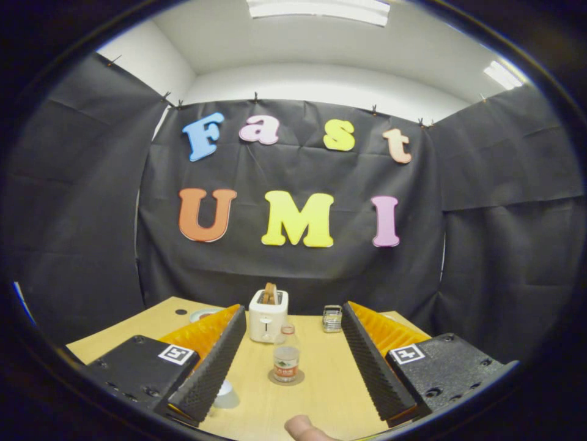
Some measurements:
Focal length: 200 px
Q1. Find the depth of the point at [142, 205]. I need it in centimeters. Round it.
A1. 88 centimeters.

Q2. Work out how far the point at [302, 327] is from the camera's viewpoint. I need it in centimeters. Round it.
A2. 68 centimeters.

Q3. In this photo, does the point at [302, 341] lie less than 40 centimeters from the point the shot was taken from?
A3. No.

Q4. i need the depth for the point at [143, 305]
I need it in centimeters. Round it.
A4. 80 centimeters.

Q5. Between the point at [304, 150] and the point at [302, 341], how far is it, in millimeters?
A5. 1034 millimeters.

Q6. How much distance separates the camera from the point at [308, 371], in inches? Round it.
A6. 16 inches.

